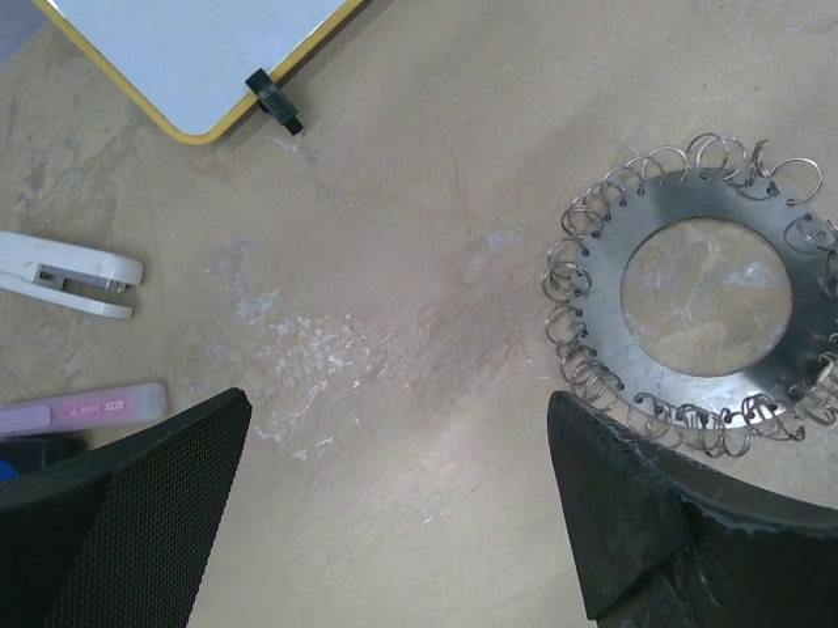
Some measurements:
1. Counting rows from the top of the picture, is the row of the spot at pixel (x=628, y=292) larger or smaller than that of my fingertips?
Smaller.
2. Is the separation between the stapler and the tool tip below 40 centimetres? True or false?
True.
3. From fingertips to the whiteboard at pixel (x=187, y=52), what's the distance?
26.4 centimetres.
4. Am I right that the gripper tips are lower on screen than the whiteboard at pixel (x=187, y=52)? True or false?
True.
